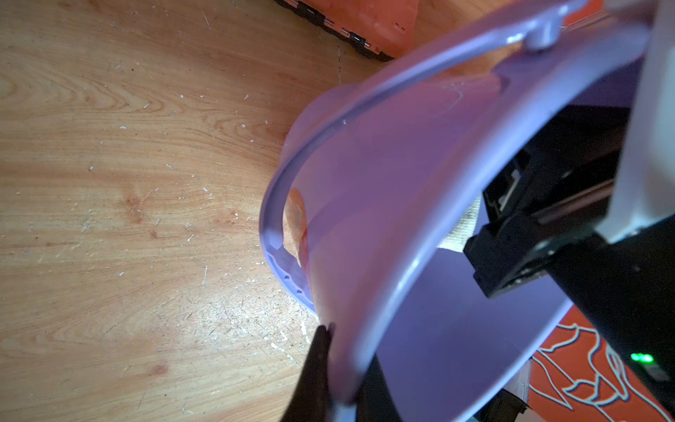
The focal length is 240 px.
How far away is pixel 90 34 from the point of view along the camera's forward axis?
0.219m

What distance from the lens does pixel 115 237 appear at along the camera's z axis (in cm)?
23.7

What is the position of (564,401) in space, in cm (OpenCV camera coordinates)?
(55.0, 45.2, 58.0)

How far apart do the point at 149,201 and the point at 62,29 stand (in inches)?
6.13

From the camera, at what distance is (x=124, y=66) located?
0.759 ft

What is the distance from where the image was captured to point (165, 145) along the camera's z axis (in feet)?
0.820

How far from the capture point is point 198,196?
26.7 cm

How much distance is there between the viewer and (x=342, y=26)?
28.7 cm

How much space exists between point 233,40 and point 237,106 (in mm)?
69

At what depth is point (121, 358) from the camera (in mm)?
246

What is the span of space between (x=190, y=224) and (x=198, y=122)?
0.106m

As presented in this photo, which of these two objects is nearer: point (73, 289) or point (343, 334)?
point (343, 334)

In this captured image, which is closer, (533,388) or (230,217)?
(230,217)

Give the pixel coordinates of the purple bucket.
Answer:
[383,175]

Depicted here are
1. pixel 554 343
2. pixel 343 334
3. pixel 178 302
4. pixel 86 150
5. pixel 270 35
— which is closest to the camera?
pixel 343 334

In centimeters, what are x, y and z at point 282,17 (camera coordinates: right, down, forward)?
(-7.1, -21.7, 29.3)

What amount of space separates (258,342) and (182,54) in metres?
0.330

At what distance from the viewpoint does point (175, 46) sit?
0.814 ft
